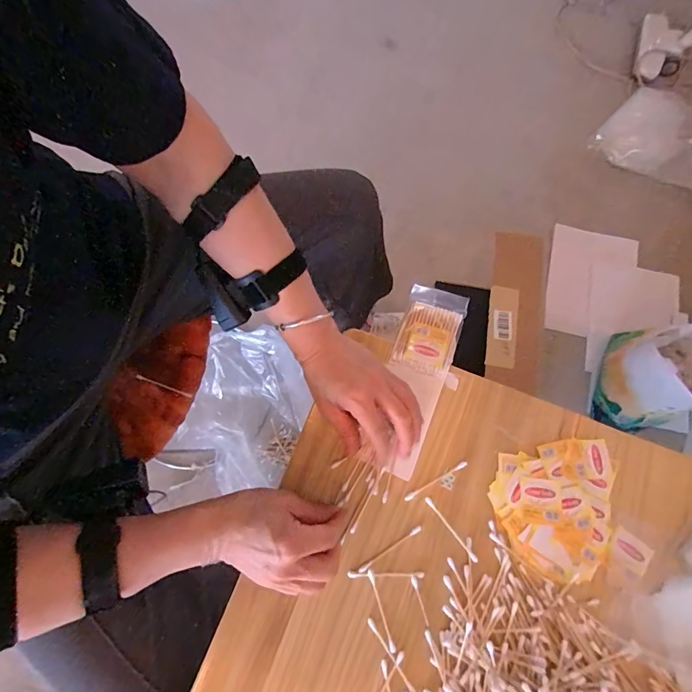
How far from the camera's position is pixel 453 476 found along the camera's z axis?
414 mm

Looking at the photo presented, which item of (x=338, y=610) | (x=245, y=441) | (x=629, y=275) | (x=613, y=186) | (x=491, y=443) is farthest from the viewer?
(x=613, y=186)

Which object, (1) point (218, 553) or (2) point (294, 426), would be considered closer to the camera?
(1) point (218, 553)

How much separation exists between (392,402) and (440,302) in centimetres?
15.5

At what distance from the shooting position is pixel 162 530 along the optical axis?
12.77 inches

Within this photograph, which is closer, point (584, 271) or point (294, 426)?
point (294, 426)

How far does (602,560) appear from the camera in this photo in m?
0.390

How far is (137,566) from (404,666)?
0.866 feet

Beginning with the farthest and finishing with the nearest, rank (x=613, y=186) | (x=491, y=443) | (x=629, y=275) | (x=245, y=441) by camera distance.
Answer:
1. (x=613, y=186)
2. (x=629, y=275)
3. (x=245, y=441)
4. (x=491, y=443)

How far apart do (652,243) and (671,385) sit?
1.206m

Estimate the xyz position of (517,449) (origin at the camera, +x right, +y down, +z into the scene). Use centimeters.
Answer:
(18.6, 11.2, 42.4)

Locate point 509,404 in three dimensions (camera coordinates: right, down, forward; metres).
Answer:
(0.182, 0.065, 0.436)

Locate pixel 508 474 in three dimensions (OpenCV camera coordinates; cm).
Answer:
(17.2, 13.6, 41.4)

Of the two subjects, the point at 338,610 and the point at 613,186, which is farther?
the point at 613,186

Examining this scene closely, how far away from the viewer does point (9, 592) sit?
0.277m

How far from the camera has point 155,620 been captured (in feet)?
1.349

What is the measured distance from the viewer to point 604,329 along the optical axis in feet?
4.333

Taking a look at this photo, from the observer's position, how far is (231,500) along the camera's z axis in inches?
13.86

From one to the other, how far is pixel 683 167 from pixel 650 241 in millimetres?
308

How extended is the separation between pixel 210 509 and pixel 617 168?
2217mm

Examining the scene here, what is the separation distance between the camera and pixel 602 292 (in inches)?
53.46

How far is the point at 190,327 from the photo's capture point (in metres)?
0.535

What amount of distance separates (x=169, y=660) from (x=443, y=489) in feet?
1.067
